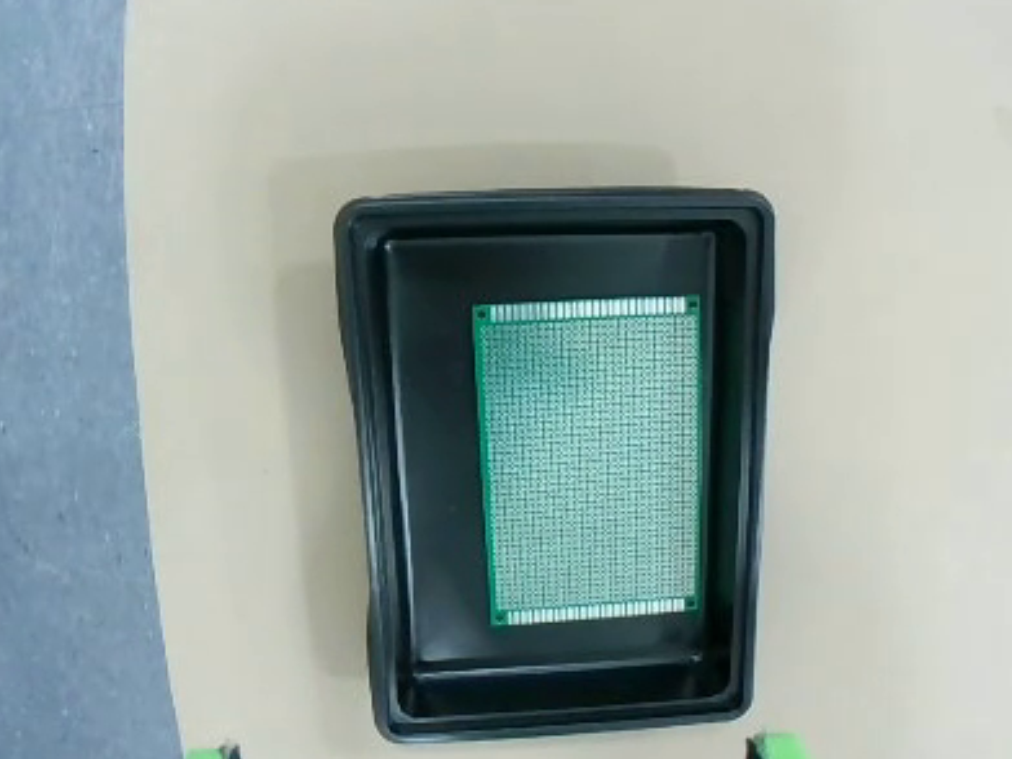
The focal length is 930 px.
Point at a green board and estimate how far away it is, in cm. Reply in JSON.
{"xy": [589, 383], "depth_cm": 32.1}
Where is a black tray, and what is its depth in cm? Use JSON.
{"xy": [424, 259], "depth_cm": 30.5}
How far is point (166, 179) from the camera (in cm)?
29.5
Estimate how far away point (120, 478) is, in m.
1.21
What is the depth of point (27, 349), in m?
1.15
